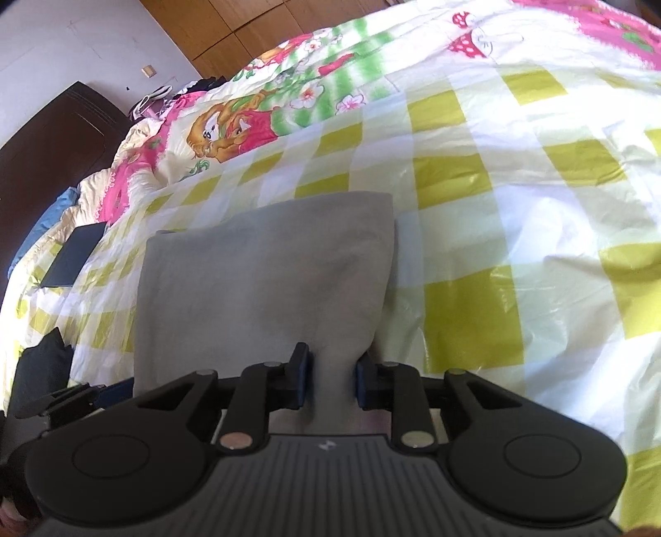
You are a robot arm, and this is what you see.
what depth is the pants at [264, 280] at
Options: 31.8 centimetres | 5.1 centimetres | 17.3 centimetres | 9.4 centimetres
17.3 centimetres
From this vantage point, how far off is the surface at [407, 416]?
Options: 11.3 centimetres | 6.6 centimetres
6.6 centimetres
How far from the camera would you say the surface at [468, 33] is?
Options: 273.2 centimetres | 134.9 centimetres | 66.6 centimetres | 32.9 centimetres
32.9 centimetres
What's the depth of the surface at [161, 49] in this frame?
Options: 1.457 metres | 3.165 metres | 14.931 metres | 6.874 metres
1.457 metres
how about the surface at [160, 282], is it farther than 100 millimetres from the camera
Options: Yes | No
Yes
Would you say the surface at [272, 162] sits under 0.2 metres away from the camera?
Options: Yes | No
No
